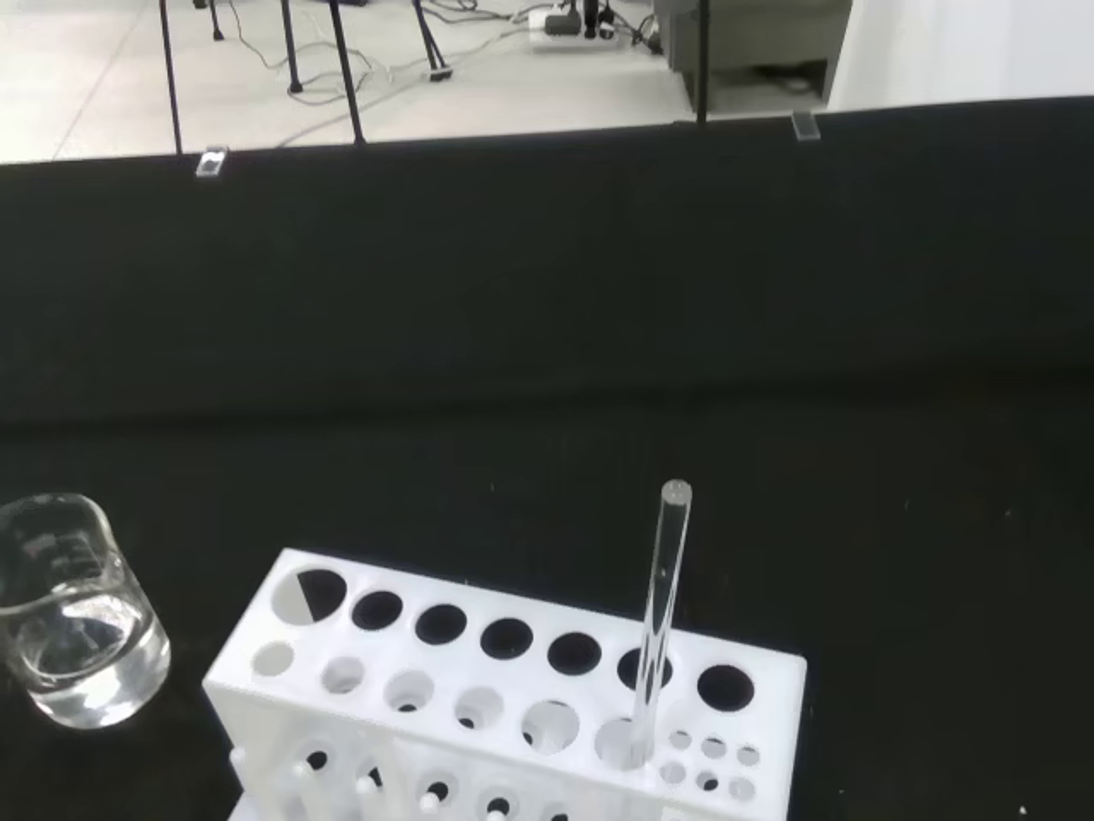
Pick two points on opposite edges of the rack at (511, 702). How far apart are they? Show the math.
Physical size ≈ 22.8 cm
Edges: (208, 674), (796, 754)
Size in the image = sqrt((796 - 208)^2 + (754 - 674)^2) = 593 px
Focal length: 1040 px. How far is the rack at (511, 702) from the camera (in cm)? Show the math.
Depth = focal length * physical size / size in the image = 1040 * 22.8 / 593 = 40.0 cm
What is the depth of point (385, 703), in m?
0.40
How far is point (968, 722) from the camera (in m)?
0.48
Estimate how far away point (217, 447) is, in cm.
63.8
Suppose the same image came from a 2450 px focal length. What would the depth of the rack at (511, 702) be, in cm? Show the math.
Depth = focal length * physical size / size in the image = 2450 * 22.8 / 593 = 94.2 cm
